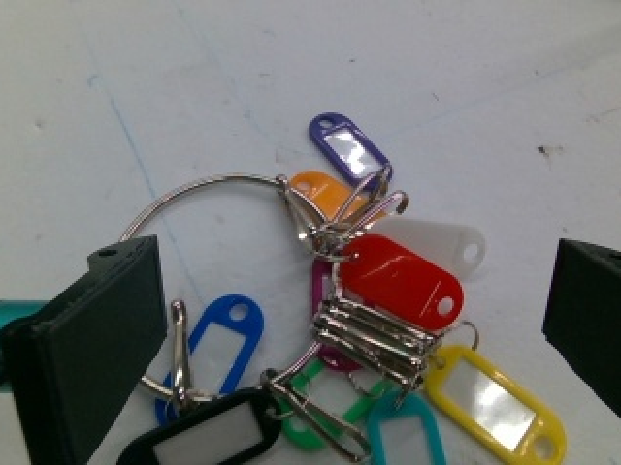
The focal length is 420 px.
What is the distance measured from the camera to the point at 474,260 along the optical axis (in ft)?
0.54

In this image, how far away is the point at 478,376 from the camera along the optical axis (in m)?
0.14

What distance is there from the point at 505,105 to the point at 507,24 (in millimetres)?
72

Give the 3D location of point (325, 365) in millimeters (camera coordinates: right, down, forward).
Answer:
(5, 44, 139)

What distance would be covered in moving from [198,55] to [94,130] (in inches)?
2.62

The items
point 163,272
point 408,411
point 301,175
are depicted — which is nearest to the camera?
point 408,411

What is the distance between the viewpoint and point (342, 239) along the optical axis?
0.15m

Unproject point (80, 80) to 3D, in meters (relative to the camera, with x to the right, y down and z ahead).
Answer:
(-0.110, -0.073, 0.201)

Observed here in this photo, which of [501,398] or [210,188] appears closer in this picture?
[501,398]

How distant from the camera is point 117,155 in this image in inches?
7.08

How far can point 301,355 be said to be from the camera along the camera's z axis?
0.14 m

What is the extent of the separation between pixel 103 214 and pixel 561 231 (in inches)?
7.39

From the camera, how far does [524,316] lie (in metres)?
0.16

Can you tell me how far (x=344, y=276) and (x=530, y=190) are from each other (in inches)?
3.99

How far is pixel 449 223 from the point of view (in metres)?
0.17

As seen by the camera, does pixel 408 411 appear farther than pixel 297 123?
No

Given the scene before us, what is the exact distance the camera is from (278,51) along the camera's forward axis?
22.1cm

